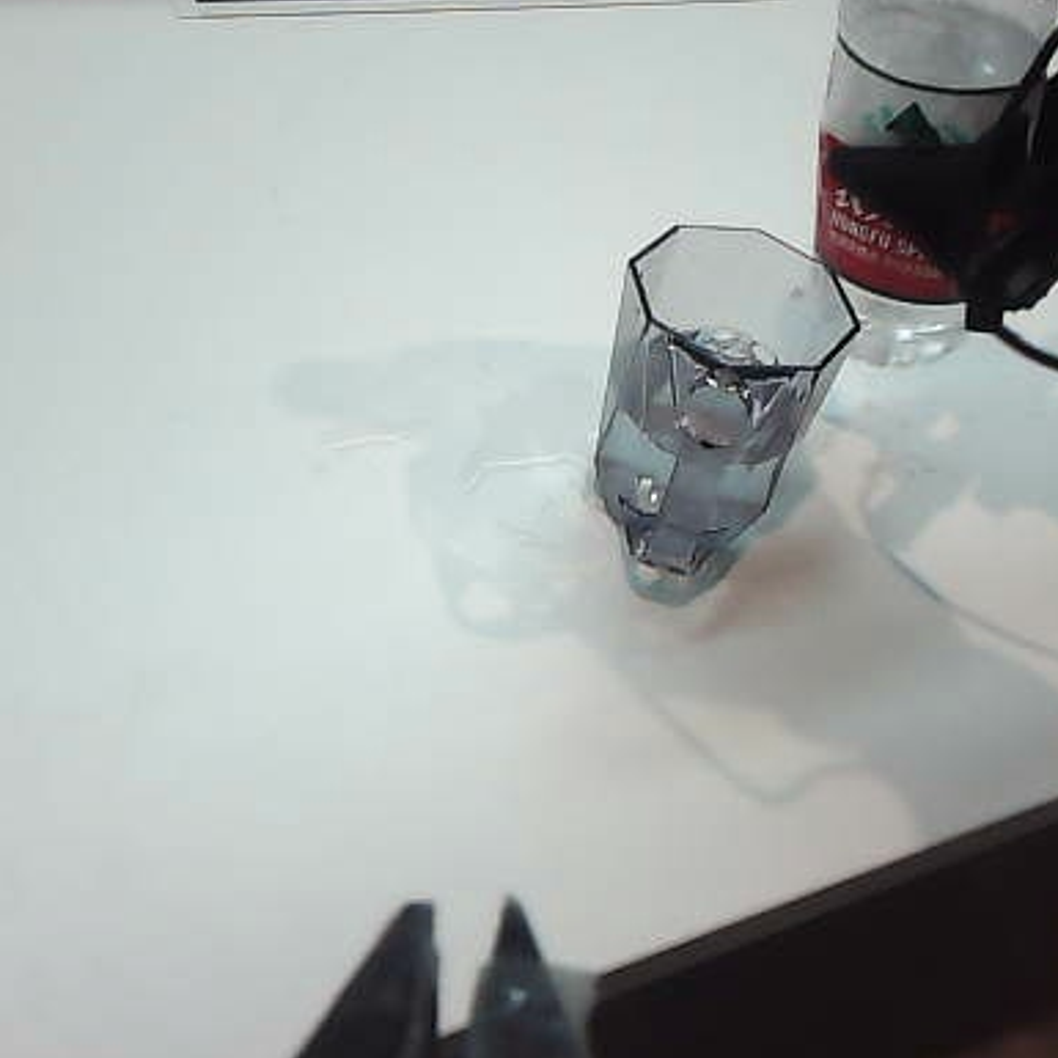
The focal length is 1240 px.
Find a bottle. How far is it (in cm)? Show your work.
Location: (943, 26)
Edges: (834, 59), (1013, 87)
Span in pixels = sqrt((1013 - 834)^2 + (87 - 59)^2) = 181 px
True span ≈ 5.9 cm
Distance = focal length * true span / span in pixels = 1240 * 5.9 / 181 = 40.4 cm
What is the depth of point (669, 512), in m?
0.454
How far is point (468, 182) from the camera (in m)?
0.623
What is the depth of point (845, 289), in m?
0.468
